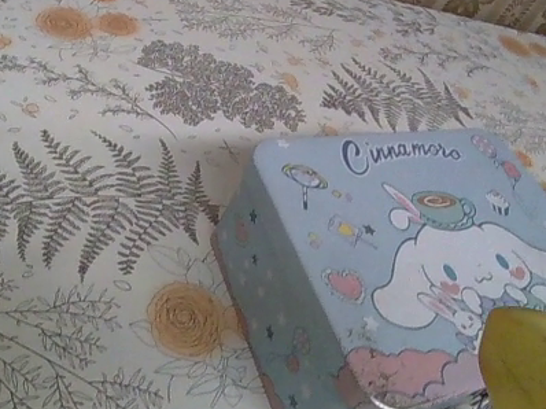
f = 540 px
the pale blue tin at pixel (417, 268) offset from the gripper tips along pointing direction (centimeters): 11.8
L/R offset from the fingertips to the pale blue tin (centimeters; count right as positive): +9.2
